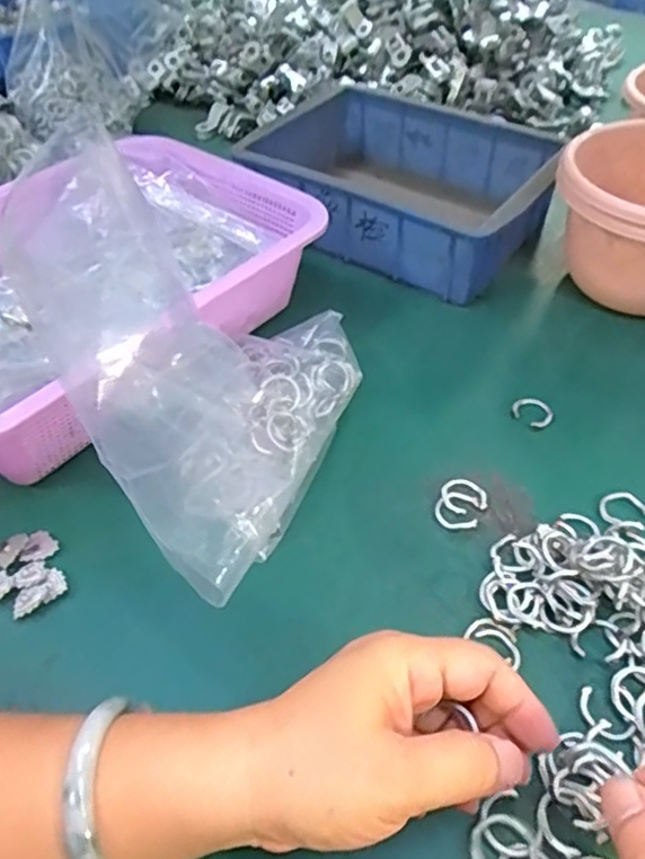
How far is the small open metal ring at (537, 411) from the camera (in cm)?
44.6
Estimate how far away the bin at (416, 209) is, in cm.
58.3
